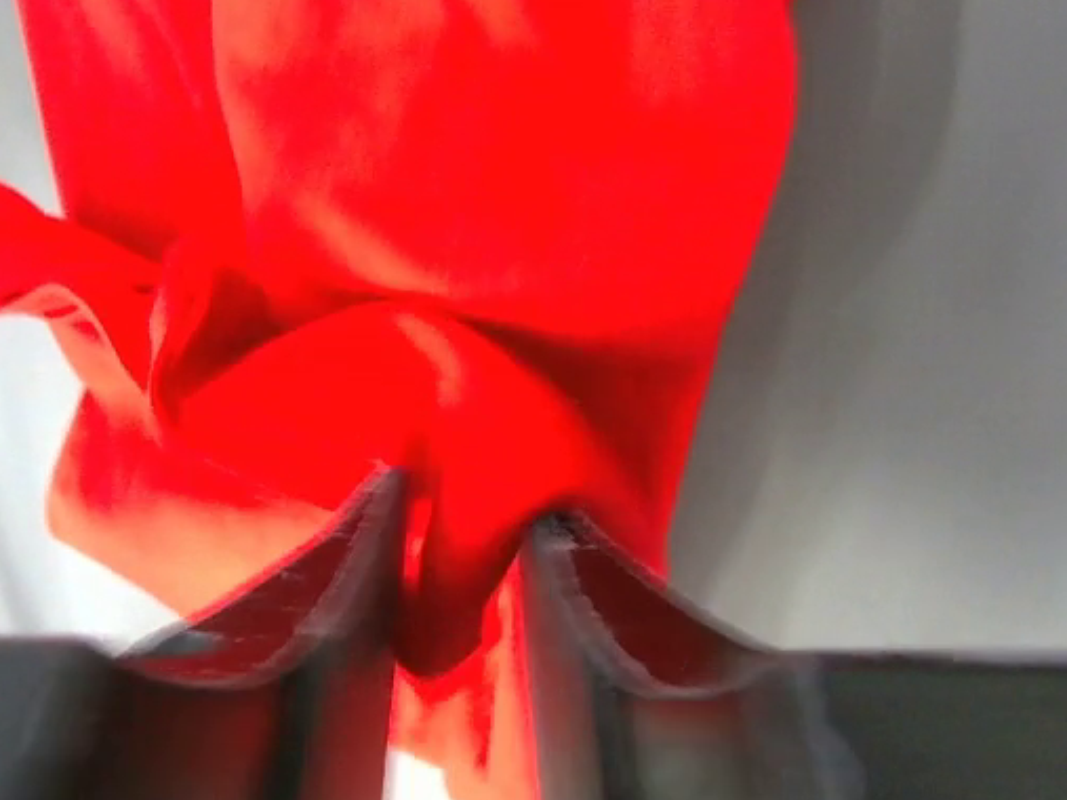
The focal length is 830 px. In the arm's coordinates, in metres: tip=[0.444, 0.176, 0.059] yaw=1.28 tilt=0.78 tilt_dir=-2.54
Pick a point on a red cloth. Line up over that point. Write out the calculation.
Red cloth: pixel (419, 133)
Spot straight below the gripper: (568, 411)
Error right in the picture ≈ -0.021 m
Error up in the picture ≈ 0.057 m
Picture right, in the arm's axes = (cos(yaw), sin(yaw)) = (cos(1.28), sin(1.28)) = (0.287, 0.958)
Picture up, in the arm's axes = (-sin(yaw), cos(yaw)) = (-0.958, 0.287)
Move = error right · picture right + error up · picture up = -0.021 · (0.287, 0.958) + 0.057 · (-0.958, 0.287) = (-0.061, -0.004) m
New position = tip + move = (0.444, 0.176) + (-0.061, -0.004) = (0.383, 0.172) m
Length of the move = √((-0.061)² + (-0.004)²) = 0.061 m
Lined up to begin with (within 0.02 m)? 0.061 ≥ 0.02, so no
